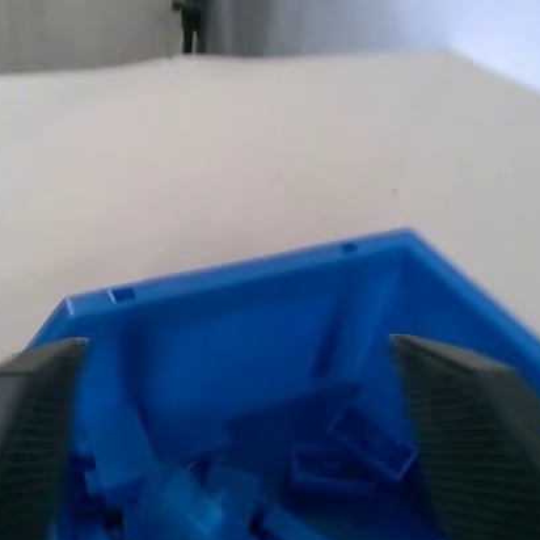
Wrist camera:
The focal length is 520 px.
length of the small blue block at (380, 448) ... 0.033 m
the small blue block at (380, 448) camera range ... 0.206 m
